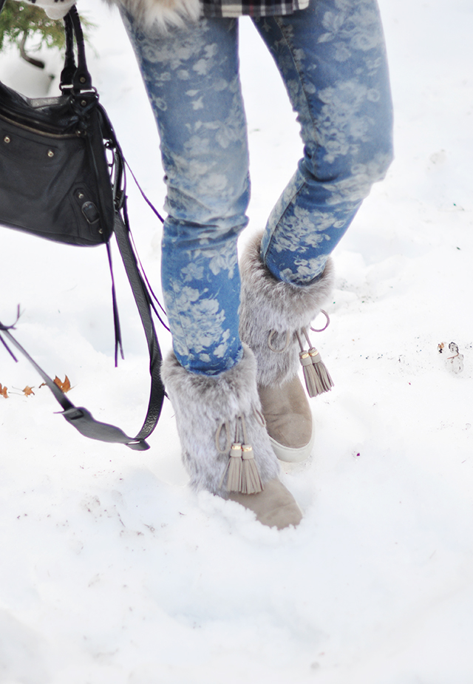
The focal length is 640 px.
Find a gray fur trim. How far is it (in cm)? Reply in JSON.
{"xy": [276, 313], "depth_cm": 87.5}
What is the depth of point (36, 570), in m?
0.765
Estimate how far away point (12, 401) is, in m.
1.023
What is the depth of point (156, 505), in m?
0.853
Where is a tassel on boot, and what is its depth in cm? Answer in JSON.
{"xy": [242, 464], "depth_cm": 83.5}
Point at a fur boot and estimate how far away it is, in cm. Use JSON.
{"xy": [284, 349], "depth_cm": 91.3}
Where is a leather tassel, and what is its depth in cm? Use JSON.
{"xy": [321, 371], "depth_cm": 93.4}
